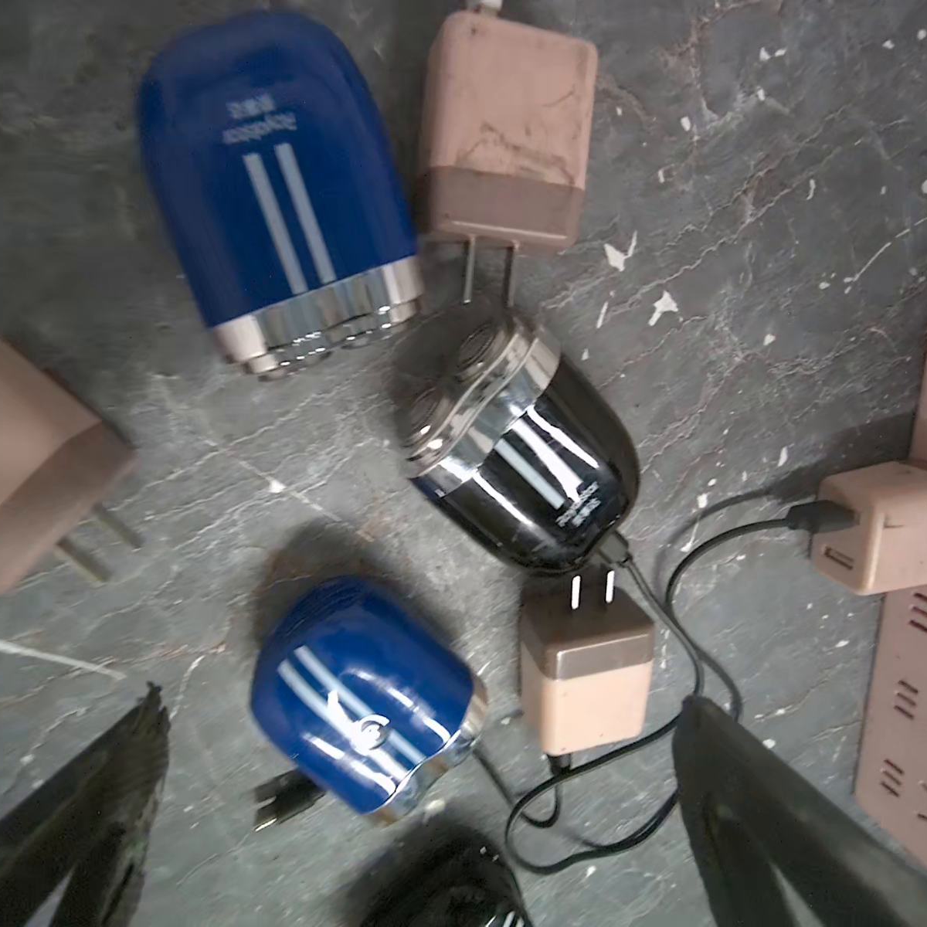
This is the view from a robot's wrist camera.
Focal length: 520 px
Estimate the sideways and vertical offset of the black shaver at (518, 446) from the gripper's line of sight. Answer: right 26 millimeters; up 26 millimeters
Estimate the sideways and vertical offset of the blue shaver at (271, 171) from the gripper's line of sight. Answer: left 31 millimeters; up 86 millimeters
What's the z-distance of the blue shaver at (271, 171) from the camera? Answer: about 109 millimeters
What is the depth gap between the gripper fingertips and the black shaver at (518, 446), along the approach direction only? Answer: about 60 millimeters
